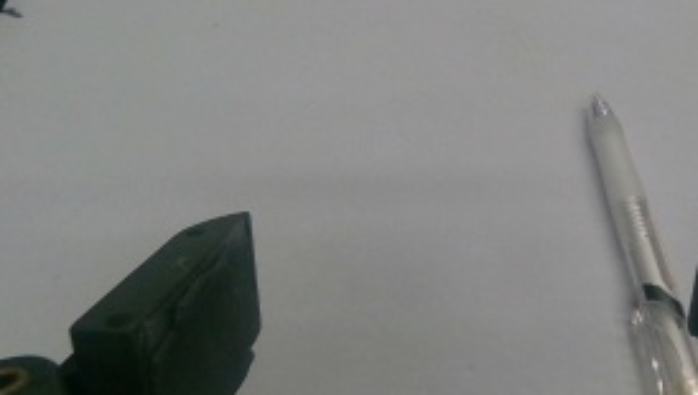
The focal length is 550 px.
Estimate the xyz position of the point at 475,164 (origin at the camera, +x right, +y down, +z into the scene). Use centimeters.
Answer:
(4.4, -1.1, 18.9)

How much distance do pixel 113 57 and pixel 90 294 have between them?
0.336 feet

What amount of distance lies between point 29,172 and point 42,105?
0.031 meters

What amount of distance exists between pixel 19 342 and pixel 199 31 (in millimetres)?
135

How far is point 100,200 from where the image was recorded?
0.178 metres

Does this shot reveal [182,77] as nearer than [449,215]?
No

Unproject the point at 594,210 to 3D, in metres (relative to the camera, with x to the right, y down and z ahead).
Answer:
(0.082, 0.004, 0.177)

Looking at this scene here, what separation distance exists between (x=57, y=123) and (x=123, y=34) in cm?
5.1

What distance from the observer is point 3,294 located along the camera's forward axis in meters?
0.158

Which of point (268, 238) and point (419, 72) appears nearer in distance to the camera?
point (268, 238)

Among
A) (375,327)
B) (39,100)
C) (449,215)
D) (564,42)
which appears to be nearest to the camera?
(375,327)

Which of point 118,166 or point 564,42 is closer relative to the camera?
point 118,166

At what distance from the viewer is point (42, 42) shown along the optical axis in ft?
0.743

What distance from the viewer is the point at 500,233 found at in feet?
0.559

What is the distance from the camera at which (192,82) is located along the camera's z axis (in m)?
0.213

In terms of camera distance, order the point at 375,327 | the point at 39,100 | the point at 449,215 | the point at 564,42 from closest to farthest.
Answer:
the point at 375,327, the point at 449,215, the point at 39,100, the point at 564,42

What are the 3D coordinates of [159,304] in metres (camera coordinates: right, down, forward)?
(-0.023, 0.013, 0.070)

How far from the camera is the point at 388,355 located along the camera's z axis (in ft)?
0.476

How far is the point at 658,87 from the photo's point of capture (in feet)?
0.715

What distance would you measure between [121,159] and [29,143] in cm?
3.0

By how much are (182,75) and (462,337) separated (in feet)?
0.463

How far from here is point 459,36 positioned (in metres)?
0.236

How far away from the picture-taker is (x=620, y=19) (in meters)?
0.248
